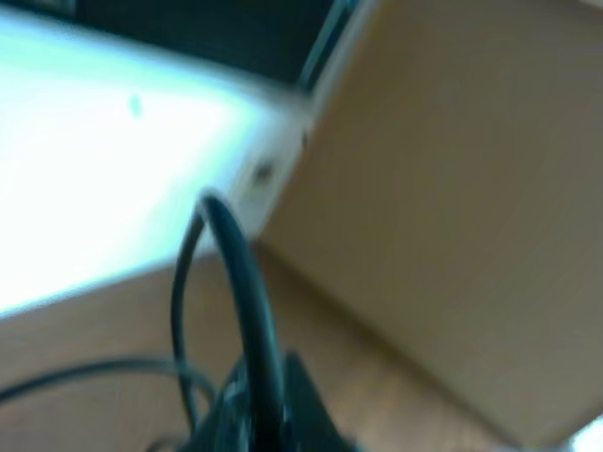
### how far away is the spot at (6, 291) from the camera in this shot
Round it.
53 cm

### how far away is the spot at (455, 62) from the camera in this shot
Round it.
87 cm

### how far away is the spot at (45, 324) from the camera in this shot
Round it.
57 cm

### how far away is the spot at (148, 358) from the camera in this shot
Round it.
62 cm

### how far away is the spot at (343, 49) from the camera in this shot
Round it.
96 cm

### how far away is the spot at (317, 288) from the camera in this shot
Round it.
107 cm

